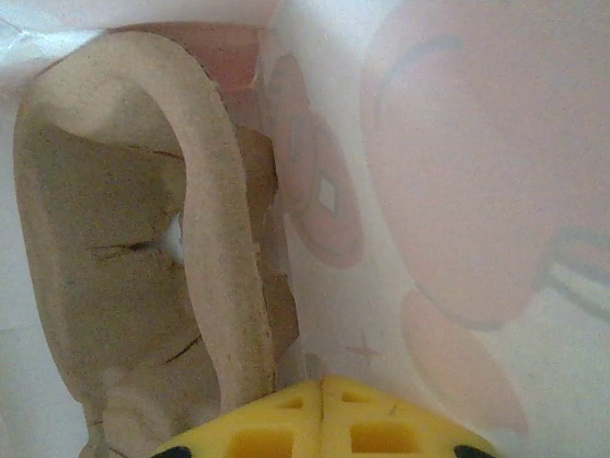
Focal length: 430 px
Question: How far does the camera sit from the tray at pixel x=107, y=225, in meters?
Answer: I'd estimate 0.160 m.

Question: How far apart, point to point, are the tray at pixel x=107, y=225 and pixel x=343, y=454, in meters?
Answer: Just about 0.131 m.

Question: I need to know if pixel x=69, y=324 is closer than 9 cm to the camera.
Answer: no

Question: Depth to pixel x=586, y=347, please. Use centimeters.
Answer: Depth: 4.8 cm.

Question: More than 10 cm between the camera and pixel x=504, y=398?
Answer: no

